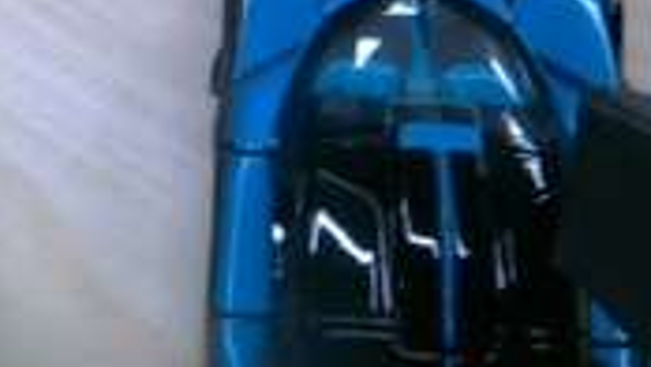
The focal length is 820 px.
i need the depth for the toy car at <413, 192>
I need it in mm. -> 117 millimetres.
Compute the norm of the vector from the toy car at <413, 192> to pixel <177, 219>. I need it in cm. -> 5.0 centimetres.
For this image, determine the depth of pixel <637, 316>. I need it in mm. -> 90 millimetres.
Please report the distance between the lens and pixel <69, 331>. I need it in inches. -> 5.5 inches.
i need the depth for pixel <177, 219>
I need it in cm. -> 14.8 centimetres.
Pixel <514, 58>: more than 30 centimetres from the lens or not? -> Nope.
